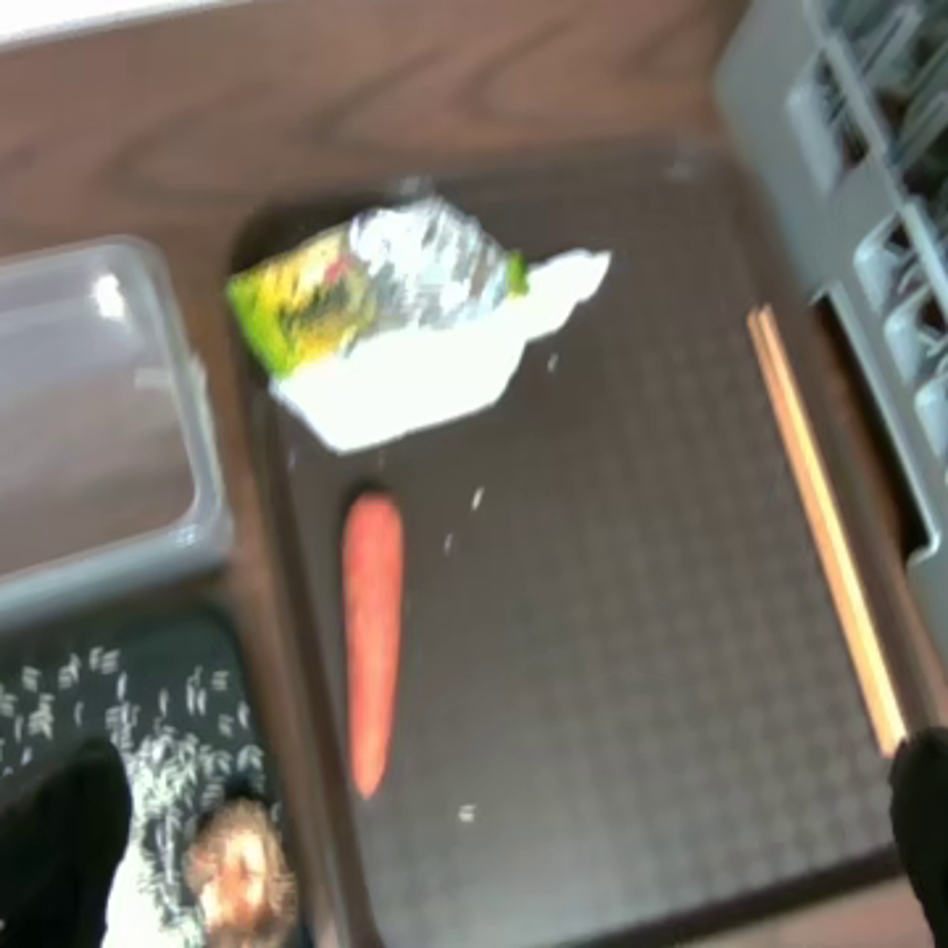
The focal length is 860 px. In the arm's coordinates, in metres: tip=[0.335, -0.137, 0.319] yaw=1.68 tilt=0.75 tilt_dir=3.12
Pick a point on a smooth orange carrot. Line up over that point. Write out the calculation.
Smooth orange carrot: at (375, 535)
Spot straight below the gripper: (424, 734)
Offset right in the picture: about -0.027 m
Offset up in the picture: about 0.088 m
Picture right, in the arm's axes = (cos(yaw), sin(yaw)) = (cos(1.68), sin(1.68)) = (-0.109, 0.994)
Picture up, in the arm's axes = (-sin(yaw), cos(yaw)) = (-0.994, -0.109)
Move = offset right * picture right + offset up * picture up = -0.027 * (-0.109, 0.994) + 0.088 * (-0.994, -0.109) = (-0.085, -0.036) m
Goal = tip + move = (0.335, -0.137) + (-0.085, -0.036) = (0.250, -0.173) m
Distance to move = sqrt((-0.085)^2 + (-0.036)^2) = 0.092 m
Lined up before the move (within 0.02 m)? 0.092 >= 0.02, so no
